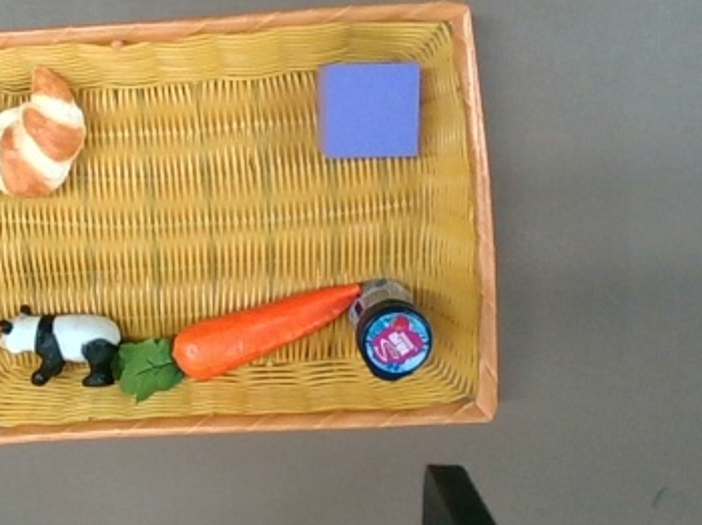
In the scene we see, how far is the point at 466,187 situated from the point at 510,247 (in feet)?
0.30

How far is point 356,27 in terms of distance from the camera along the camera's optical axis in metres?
0.52

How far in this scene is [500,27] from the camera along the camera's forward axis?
577 mm

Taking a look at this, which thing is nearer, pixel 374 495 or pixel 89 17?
pixel 89 17

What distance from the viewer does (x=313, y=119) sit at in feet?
1.86

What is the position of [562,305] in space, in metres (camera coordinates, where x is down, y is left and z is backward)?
(0.032, -0.159, -0.621)

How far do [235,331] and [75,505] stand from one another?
20.8 centimetres

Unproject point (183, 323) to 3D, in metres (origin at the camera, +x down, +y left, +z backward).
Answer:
(0.047, 0.128, -0.587)

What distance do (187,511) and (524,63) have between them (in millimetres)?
434

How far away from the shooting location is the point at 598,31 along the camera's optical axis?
1.919 feet

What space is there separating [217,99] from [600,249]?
30.9 cm

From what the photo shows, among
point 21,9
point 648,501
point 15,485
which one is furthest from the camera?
point 648,501

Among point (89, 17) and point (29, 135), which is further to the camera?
point (89, 17)

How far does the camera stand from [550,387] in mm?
633

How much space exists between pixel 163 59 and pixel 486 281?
0.878ft

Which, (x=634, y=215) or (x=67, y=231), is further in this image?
(x=634, y=215)

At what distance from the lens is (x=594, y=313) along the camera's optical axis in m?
0.62

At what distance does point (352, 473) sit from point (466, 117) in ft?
0.96

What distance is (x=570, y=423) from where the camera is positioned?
25.20 inches

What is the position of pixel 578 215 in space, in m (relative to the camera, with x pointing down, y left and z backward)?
(-0.036, -0.168, -0.609)

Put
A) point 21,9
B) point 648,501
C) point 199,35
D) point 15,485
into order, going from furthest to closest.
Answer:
1. point 648,501
2. point 15,485
3. point 21,9
4. point 199,35

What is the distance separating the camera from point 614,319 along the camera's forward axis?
62.7 cm

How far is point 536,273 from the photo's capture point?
24.19 inches
